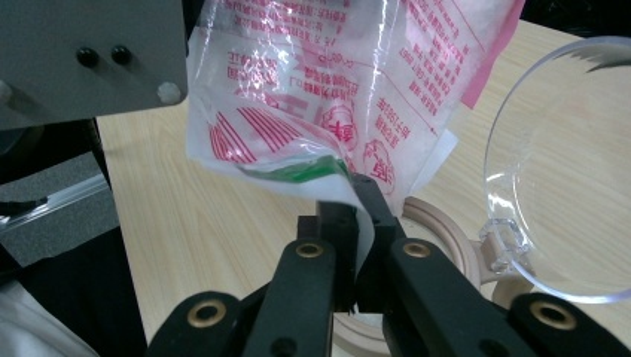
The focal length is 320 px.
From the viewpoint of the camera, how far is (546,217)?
255 mm

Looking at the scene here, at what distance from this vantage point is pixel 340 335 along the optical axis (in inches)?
5.32

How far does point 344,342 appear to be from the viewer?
138 millimetres

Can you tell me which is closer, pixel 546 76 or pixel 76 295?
pixel 546 76

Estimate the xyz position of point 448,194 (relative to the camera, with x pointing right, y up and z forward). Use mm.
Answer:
(117, -14, 282)

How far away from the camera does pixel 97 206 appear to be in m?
1.194

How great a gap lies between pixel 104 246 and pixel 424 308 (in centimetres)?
44.2

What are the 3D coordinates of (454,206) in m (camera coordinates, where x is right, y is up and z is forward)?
(0.118, -0.024, 0.274)

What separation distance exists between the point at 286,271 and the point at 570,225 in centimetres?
27.4

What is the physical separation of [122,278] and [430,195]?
0.339 m

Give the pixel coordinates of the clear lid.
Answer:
[564,171]

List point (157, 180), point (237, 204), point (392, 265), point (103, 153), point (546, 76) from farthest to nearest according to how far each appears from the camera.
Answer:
point (103, 153) → point (157, 180) → point (237, 204) → point (546, 76) → point (392, 265)

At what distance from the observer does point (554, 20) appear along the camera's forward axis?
1551 mm

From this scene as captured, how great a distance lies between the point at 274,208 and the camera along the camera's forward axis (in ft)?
0.966

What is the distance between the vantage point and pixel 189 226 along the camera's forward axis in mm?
292

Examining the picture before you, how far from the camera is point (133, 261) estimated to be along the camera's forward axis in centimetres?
27.6

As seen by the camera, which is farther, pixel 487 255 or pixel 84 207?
pixel 84 207

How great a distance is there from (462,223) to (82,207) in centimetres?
135.8
